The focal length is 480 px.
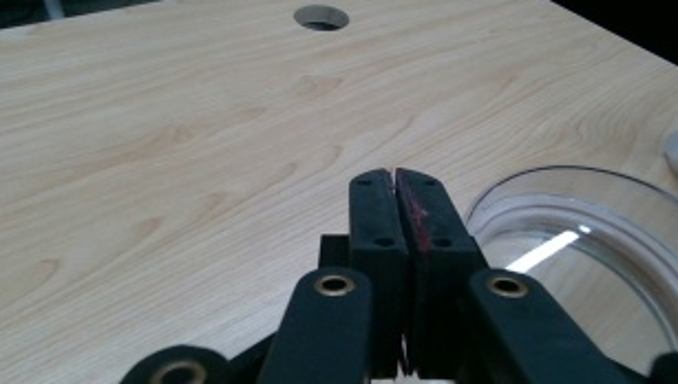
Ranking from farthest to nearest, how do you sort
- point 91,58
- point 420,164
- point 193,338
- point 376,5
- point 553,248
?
point 376,5 → point 91,58 → point 420,164 → point 193,338 → point 553,248

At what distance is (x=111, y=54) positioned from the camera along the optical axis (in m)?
0.35

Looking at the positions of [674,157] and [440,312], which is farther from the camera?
[674,157]

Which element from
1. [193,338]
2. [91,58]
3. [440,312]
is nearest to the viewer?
[440,312]

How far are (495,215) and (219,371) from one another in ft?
0.35

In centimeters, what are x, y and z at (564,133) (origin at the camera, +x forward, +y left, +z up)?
(34.3, -16.3, 4.2)

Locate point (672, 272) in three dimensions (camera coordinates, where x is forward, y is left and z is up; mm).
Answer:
(122, -86, -21)

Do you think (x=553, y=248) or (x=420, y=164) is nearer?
(x=553, y=248)

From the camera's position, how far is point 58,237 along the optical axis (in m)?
0.24

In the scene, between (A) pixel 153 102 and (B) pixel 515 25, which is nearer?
(A) pixel 153 102

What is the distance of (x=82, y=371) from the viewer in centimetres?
19.6

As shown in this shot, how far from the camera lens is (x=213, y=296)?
0.737ft

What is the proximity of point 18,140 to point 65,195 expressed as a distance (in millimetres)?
58

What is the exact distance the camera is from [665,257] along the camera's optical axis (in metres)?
0.12

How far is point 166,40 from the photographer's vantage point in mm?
371

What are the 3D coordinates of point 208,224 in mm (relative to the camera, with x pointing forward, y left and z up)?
(254, 69, -17)

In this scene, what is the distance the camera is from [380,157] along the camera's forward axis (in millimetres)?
304

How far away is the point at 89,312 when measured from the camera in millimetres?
213

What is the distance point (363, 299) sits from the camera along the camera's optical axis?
0.221 feet

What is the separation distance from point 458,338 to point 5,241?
0.24 m

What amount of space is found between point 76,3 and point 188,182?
1445 millimetres

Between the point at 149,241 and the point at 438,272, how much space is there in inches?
7.84

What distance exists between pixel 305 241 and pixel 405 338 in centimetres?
17.1
